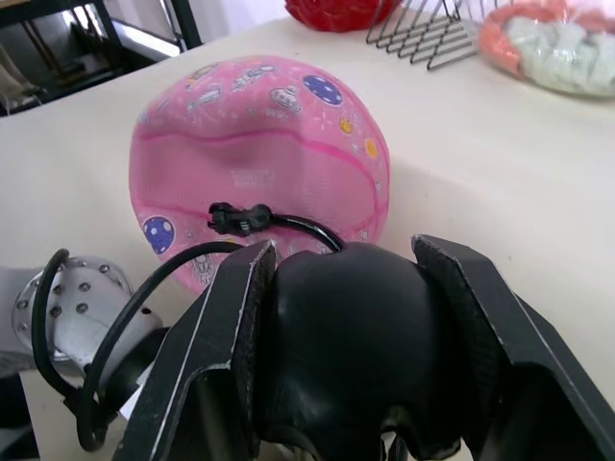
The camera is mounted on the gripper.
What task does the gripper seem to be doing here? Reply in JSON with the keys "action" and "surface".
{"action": "handling a rounded black object with a cord attached", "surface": "white table"}

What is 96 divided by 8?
96 divided by 8 is 12.

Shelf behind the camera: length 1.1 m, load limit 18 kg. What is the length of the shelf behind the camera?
1.1 m

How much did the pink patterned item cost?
Can't tell from the photo.

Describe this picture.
A black gripper is over a white table with a rounded black object between its jaws and a black cord trailing from it, near a pink patterned item, with a red object, a wire rack and a clear plastic package farther back.

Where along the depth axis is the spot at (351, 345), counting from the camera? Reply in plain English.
That's 6.4cm.

